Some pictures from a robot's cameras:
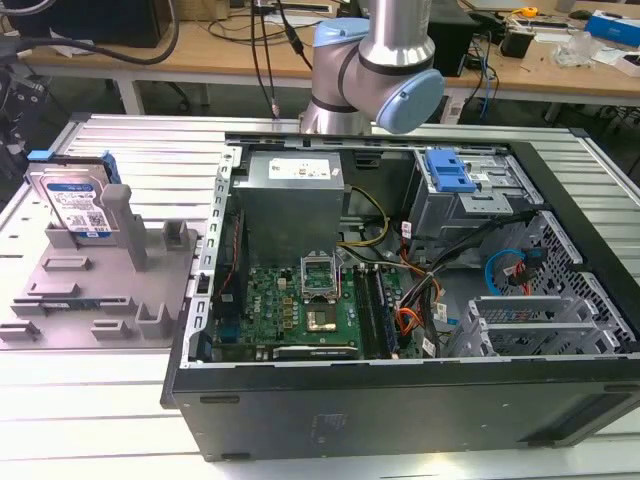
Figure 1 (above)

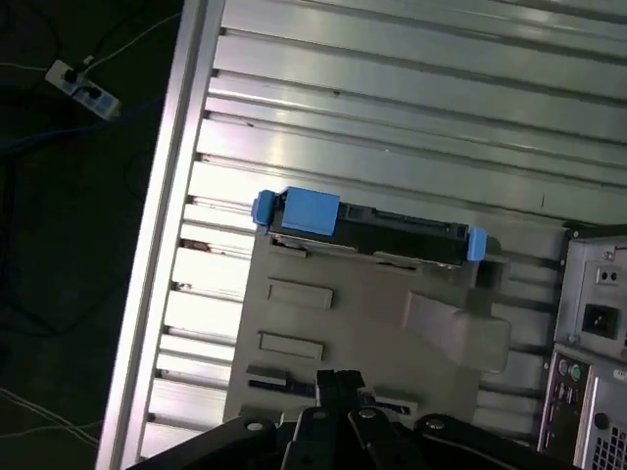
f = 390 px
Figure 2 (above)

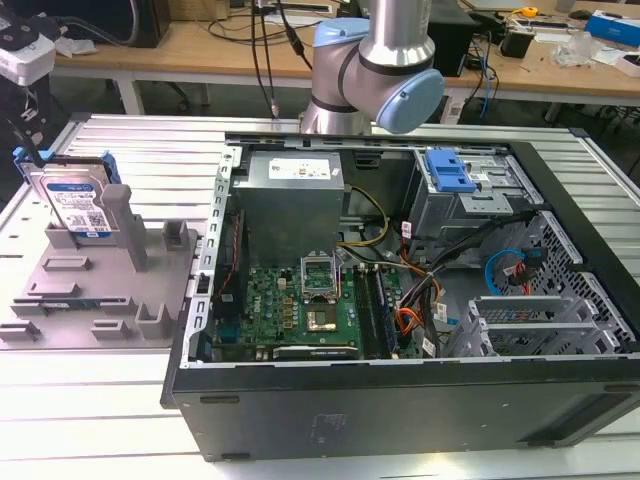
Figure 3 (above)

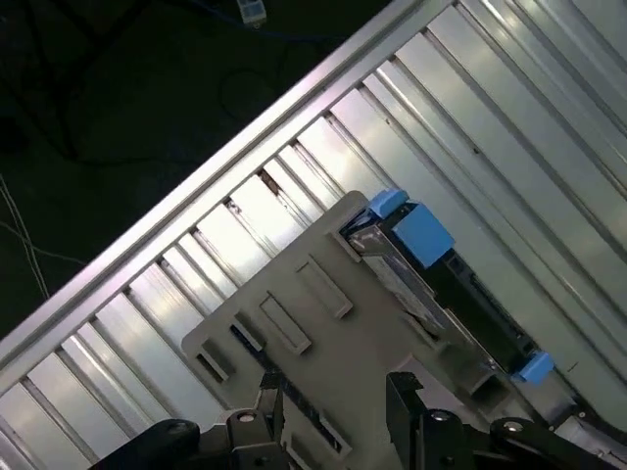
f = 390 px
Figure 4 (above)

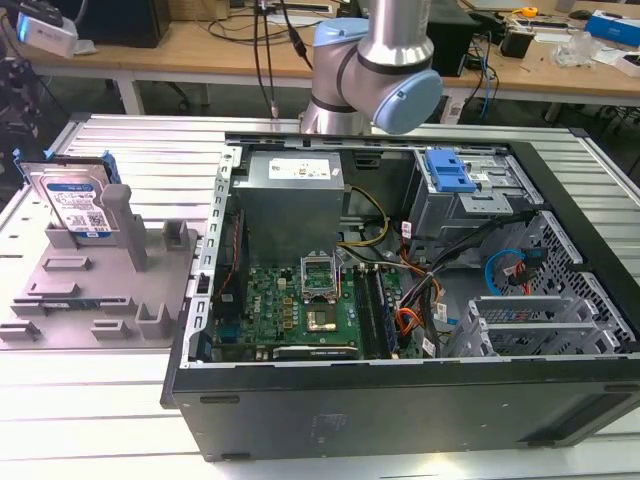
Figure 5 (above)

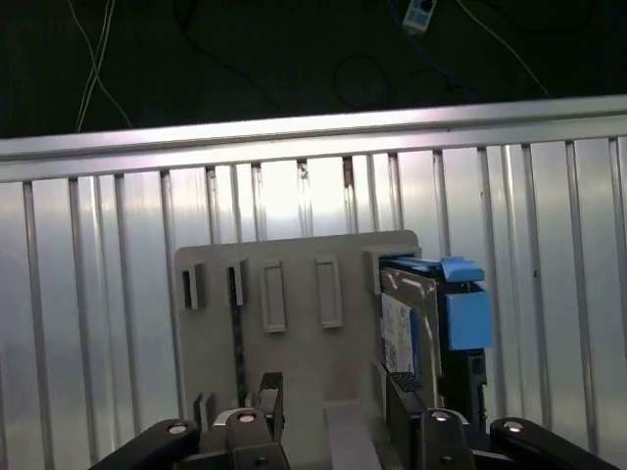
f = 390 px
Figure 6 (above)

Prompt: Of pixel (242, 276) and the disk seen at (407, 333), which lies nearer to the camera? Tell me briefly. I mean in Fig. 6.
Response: The disk seen at (407, 333).

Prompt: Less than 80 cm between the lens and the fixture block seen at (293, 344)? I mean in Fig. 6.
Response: Yep

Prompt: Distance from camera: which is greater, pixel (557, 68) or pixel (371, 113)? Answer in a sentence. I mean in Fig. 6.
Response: Pixel (557, 68) lies farther out.

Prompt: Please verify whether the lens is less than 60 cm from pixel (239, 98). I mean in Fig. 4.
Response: Nope

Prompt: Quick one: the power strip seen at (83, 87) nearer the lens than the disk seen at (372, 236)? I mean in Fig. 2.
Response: Nope

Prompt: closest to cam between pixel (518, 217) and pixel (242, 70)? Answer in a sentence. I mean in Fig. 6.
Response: Pixel (518, 217) is nearer the lens.

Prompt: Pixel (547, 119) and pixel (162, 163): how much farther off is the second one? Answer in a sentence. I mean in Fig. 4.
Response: That's about 83.8 cm.

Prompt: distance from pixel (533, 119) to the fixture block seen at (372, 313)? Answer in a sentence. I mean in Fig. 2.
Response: The distance is about 23.4 cm.

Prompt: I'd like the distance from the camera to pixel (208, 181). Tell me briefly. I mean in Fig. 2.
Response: About 35.5 cm.

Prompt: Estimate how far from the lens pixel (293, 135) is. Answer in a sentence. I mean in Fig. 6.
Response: Its depth is about 34.3 cm.

